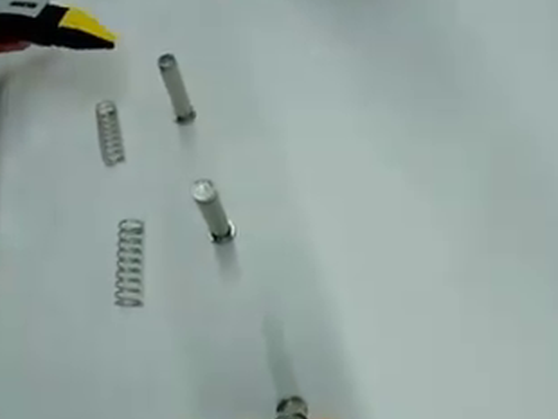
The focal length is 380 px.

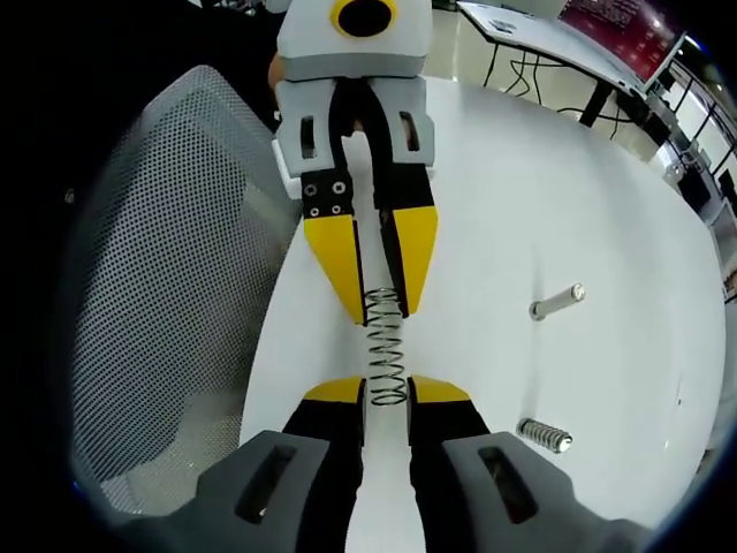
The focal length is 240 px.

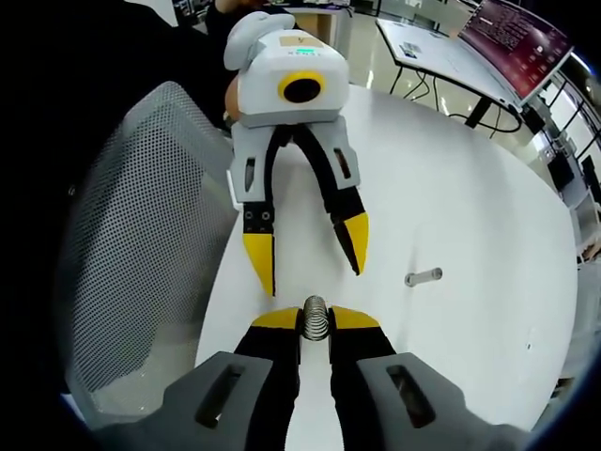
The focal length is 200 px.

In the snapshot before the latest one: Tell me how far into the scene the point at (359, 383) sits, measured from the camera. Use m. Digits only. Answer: 0.102
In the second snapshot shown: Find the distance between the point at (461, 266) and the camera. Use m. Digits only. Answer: 0.189
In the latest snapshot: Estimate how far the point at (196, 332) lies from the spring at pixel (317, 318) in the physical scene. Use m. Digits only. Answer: 0.238
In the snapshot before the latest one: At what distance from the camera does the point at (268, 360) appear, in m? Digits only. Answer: 0.170
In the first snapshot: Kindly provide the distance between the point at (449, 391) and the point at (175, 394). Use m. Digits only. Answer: 0.159
